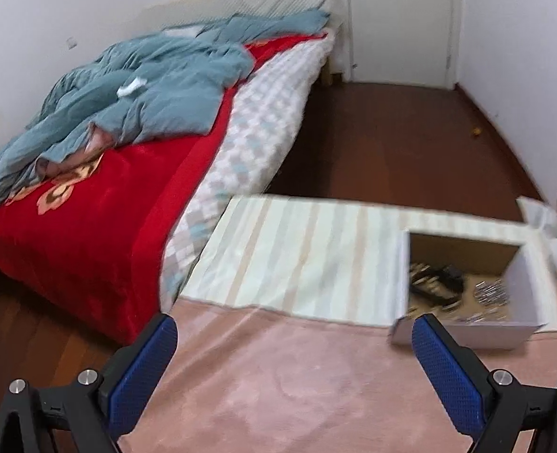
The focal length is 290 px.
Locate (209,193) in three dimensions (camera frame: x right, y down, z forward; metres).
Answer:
(-0.120, -0.057, 0.495)

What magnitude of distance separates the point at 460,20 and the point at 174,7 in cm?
224.8

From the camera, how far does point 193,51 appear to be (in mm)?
875

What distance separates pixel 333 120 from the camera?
164.2cm

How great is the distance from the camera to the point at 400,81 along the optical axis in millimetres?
2008

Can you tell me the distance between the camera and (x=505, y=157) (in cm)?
121.4

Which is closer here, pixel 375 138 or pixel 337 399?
pixel 337 399

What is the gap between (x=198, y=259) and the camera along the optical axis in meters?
0.436

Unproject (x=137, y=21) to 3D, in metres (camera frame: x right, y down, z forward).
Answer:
(-1.277, -1.807, 1.871)

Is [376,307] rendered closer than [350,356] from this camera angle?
No

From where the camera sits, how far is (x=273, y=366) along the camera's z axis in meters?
0.306

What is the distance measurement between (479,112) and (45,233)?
225.0 cm

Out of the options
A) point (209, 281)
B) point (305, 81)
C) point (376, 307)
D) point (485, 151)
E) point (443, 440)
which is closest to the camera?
point (443, 440)

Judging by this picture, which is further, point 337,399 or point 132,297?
point 132,297

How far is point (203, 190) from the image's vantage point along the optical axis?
0.498m

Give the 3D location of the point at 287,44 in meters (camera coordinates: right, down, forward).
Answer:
(0.032, -0.920, 1.263)

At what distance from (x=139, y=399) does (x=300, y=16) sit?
205.9cm

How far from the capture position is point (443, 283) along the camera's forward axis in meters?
0.334

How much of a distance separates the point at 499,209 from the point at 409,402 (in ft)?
3.701

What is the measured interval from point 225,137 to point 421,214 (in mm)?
445

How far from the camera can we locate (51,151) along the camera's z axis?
2.156 ft

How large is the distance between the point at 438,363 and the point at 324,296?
11.17 inches

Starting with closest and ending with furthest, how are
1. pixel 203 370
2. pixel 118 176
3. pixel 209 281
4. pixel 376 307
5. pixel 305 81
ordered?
pixel 203 370 < pixel 376 307 < pixel 209 281 < pixel 118 176 < pixel 305 81
